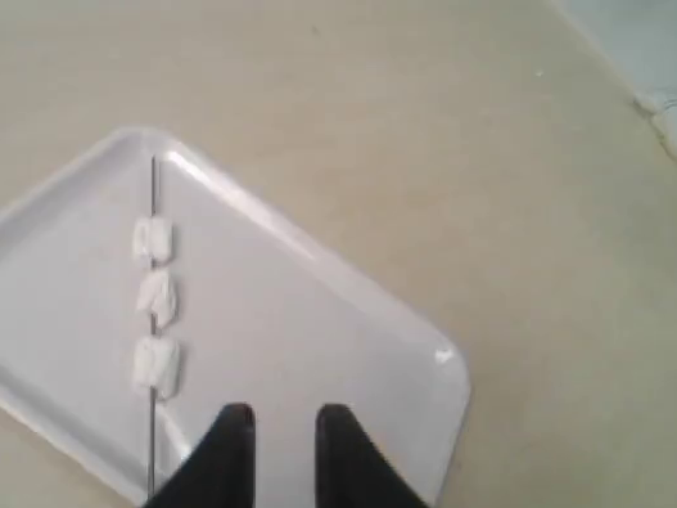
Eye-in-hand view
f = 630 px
fingertips to the skewer at (152, 444) along approach axis: 14.0 cm
the skewer at (152, 444) left-right offset: left by 6.0 cm
